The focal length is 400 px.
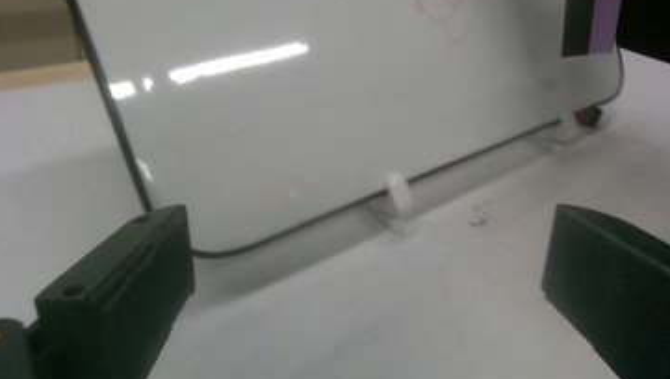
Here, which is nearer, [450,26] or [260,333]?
[260,333]

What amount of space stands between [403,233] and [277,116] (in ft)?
0.33

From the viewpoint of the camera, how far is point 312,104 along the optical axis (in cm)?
20.7

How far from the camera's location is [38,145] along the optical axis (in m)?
0.27

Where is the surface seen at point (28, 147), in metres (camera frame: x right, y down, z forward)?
(-0.209, -0.029, 0.269)

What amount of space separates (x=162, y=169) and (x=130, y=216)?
0.08 meters

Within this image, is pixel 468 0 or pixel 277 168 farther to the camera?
pixel 468 0

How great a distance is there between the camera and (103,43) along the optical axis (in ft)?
0.54

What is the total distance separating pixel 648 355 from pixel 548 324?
14.6cm

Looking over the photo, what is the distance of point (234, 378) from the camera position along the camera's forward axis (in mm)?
167

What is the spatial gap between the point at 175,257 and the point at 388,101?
6.81 inches

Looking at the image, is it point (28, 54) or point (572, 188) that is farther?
point (28, 54)

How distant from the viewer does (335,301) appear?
0.20 metres

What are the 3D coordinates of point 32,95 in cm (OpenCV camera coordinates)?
(-24.3, -7.5, 31.7)

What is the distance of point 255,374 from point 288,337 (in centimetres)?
2.2

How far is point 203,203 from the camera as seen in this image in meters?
0.18

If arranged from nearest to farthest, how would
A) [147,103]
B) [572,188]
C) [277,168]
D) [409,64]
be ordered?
1. [147,103]
2. [277,168]
3. [409,64]
4. [572,188]

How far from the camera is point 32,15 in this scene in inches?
41.61

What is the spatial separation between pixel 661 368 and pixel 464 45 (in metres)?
0.23

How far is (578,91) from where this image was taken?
0.32 meters

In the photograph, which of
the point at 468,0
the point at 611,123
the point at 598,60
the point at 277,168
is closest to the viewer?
the point at 277,168

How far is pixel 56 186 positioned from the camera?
0.24m

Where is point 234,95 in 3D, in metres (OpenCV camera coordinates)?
(-0.047, -0.044, 0.189)
